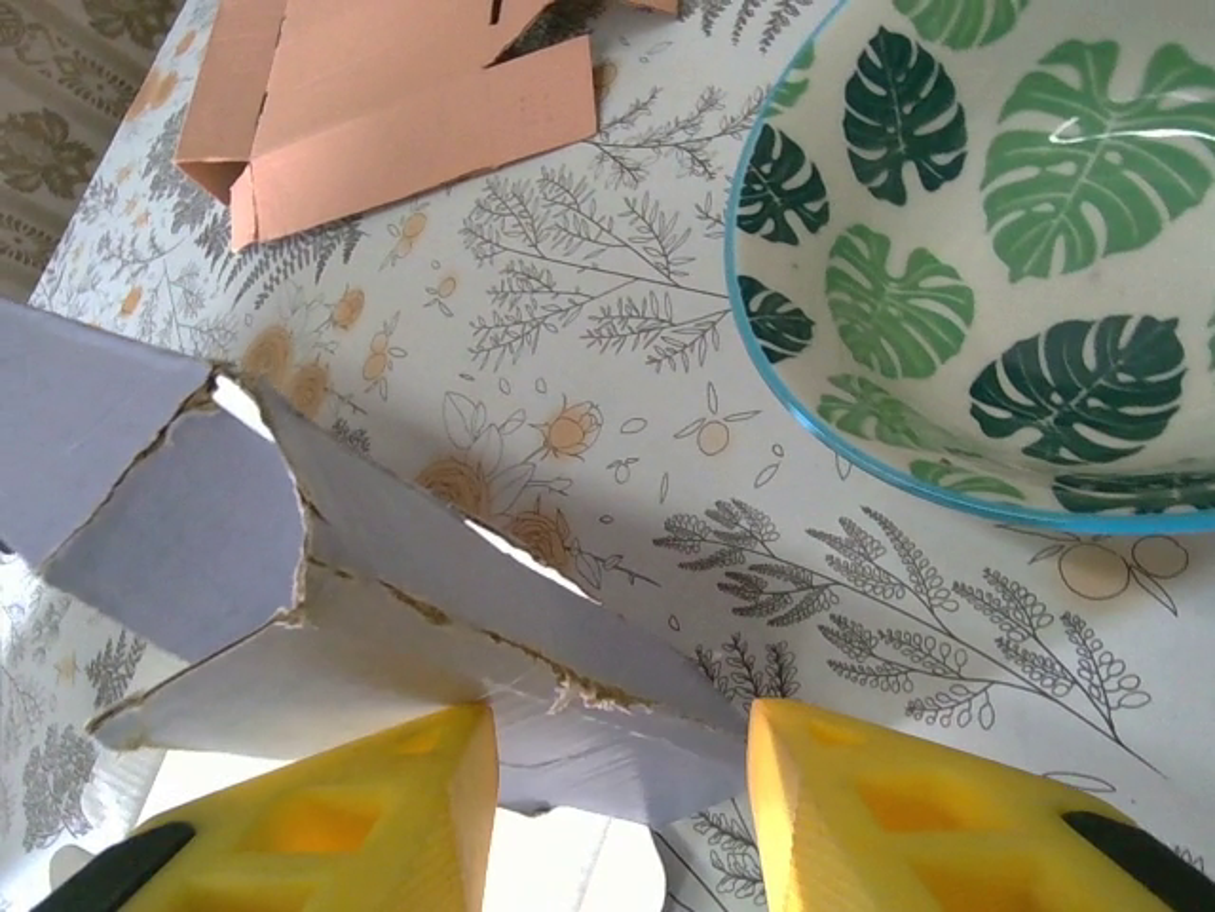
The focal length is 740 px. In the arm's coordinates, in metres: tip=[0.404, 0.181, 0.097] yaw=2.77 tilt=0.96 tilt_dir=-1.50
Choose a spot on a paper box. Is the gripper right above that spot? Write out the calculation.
Paper box: pixel (338, 607)
Where the gripper would land: (823, 747)
Error right in the image ≈ -0.008 m
Error up in the image ≈ 0.011 m
Image right, in the arm's axes = (cos(yaw), sin(yaw)) = (cos(2.77), sin(2.77)) = (-0.932, 0.363)
Image up, in the arm's axes = (-sin(yaw), cos(yaw)) = (-0.363, -0.932)
Move = error right × image right + error up × image up = -0.008 × (-0.932, 0.363) + 0.011 × (-0.363, -0.932) = (0.003, -0.013) m
Target = tip + move = (0.404, 0.181) + (0.003, -0.013) = (0.407, 0.168) m
Length of the move = √(0.003² + (-0.013)²) = 0.013 m
Lined up (within 0.02 m)? 0.013 < 0.02, so yes
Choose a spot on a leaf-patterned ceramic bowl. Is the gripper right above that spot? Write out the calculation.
Leaf-patterned ceramic bowl: pixel (972, 242)
Where the gripper would land: (823, 747)
Error right in the image ≈ 0.050 m
Error up in the image ≈ 0.102 m
Image right, in the arm's axes = (cos(yaw), sin(yaw)) = (cos(2.77), sin(2.77)) = (-0.932, 0.363)
Image up, in the arm's axes = (-sin(yaw), cos(yaw)) = (-0.363, -0.932)
Move = error right × image right + error up × image up = 0.050 × (-0.932, 0.363) + 0.102 × (-0.363, -0.932) = (-0.084, -0.077) m
Target = tip + move = (0.404, 0.181) + (-0.084, -0.077) = (0.320, 0.104) m
Length of the move = √((-0.084)² + (-0.077)²) = 0.114 m
Lined up (within 0.02 m)? 0.114 ≥ 0.02, so no
